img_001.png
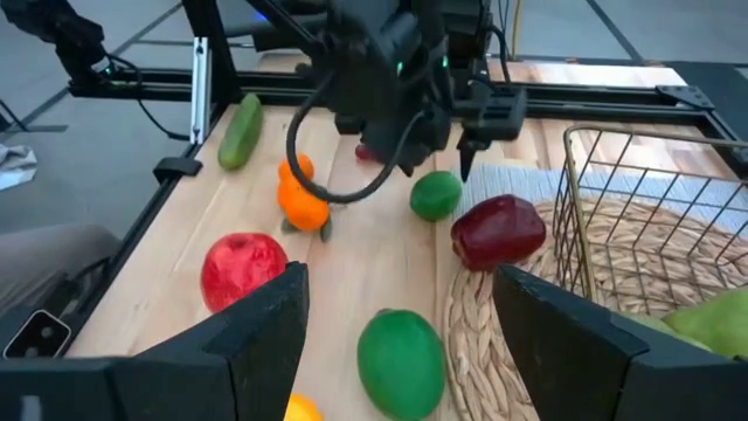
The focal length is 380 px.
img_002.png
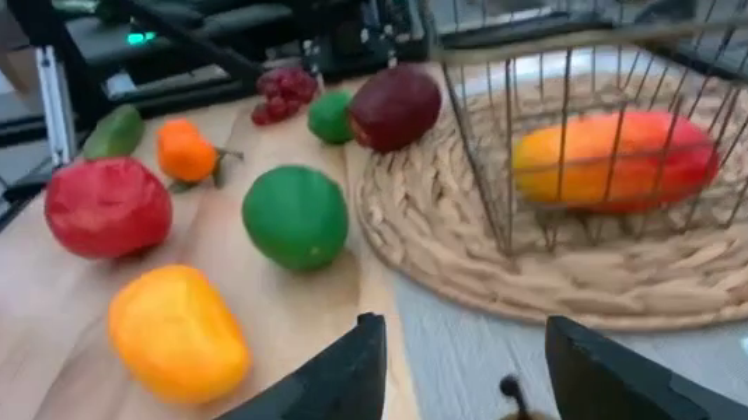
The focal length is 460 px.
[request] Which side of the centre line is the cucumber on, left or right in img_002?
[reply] left
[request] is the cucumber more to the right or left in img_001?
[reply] left
